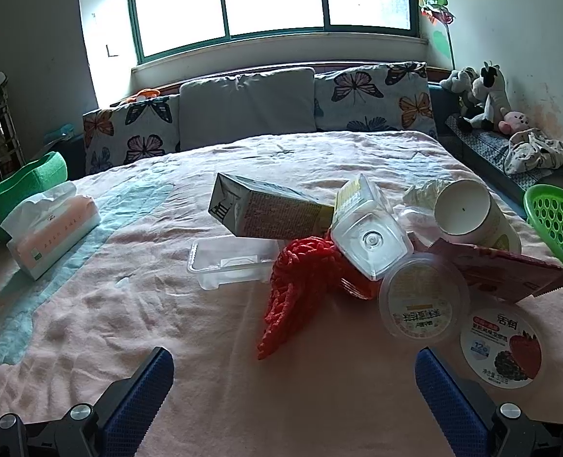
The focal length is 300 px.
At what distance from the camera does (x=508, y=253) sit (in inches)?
6.54

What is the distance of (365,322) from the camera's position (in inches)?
8.55

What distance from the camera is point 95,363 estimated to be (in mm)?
203

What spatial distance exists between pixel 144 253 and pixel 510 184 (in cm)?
120.4

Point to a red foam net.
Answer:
(298, 285)

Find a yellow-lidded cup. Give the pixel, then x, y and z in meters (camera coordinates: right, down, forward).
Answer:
(424, 300), at (0.104, 0.050, 0.195)

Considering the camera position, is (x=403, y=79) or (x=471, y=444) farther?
(x=403, y=79)

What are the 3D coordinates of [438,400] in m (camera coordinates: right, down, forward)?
(0.054, 0.057, 0.078)

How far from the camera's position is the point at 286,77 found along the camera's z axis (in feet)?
3.738

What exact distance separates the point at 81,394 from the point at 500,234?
1.194 ft

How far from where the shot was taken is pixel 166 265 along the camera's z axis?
31.0cm

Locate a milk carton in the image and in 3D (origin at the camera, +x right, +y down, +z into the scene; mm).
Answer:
[266,210], at (-12, -15, 247)

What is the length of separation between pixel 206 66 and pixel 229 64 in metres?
0.151

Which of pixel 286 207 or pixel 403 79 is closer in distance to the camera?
pixel 286 207

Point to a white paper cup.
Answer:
[472,217]

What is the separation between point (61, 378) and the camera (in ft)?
0.613

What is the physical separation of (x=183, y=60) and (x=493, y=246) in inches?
83.19

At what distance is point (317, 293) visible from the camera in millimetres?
217

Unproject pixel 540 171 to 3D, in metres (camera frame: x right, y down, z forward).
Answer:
(0.904, -0.242, 0.748)

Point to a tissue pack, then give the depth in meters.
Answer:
[50,232], 0.347 meters

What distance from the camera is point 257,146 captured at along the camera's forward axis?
0.603 m

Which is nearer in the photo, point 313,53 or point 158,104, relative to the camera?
point 158,104

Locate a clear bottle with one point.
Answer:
(366, 232)
